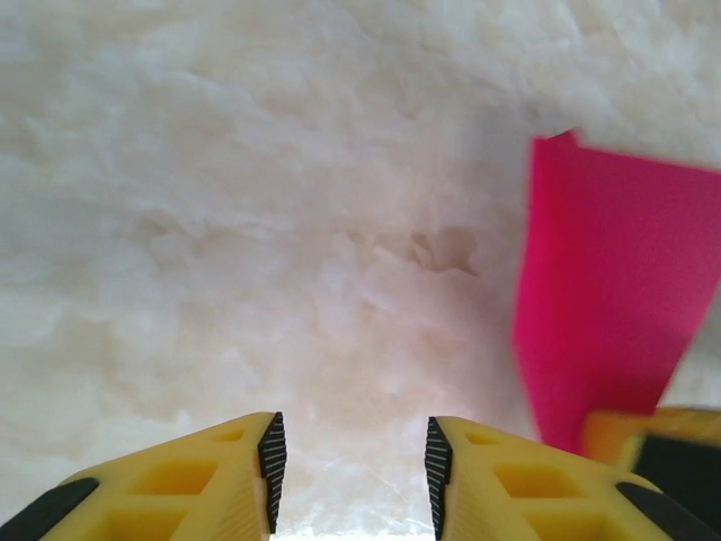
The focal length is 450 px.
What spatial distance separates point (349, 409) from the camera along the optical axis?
21.9 cm

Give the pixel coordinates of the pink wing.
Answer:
(603, 304)

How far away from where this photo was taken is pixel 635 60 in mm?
305

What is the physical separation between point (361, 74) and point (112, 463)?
0.222 m

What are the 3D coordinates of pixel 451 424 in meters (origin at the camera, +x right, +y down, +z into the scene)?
(0.019, 0.028, 0.084)

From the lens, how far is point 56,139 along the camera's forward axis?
0.190m

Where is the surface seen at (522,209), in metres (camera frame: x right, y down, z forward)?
(0.101, -0.039, 0.263)

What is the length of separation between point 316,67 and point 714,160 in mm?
301

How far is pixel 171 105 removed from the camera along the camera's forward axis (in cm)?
20.6

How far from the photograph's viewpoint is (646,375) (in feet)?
0.623

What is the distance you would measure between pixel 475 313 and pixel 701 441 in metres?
0.118

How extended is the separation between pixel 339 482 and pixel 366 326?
7.7 centimetres

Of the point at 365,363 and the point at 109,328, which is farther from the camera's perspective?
the point at 365,363

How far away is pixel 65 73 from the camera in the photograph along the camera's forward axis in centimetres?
19.3

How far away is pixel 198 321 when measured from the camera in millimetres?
201

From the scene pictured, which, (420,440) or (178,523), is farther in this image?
(420,440)

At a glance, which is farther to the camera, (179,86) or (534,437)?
(534,437)

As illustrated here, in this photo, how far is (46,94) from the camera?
19.0cm
